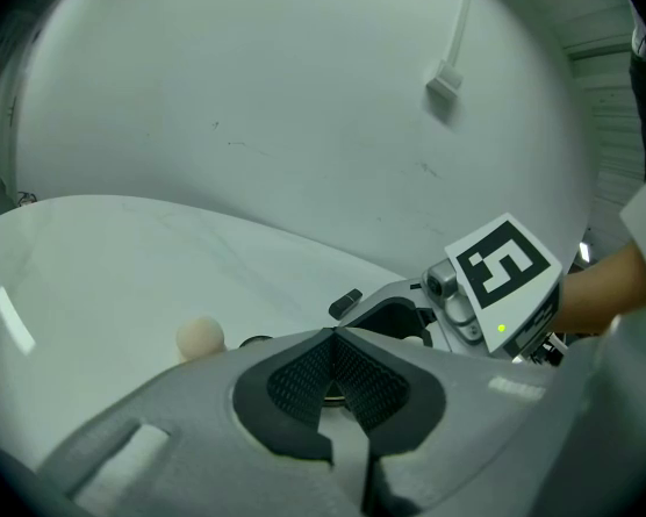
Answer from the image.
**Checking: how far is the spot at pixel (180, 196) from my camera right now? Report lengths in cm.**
Approximately 42.8 cm.

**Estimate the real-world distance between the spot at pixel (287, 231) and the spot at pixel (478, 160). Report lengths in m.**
Approximately 0.659 m.

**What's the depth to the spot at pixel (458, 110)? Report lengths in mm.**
Approximately 334 mm.

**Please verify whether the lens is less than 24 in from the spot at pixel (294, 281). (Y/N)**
Y.

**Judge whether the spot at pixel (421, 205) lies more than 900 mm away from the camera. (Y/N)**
N.

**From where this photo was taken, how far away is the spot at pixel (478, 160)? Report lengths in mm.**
Approximately 398 mm.

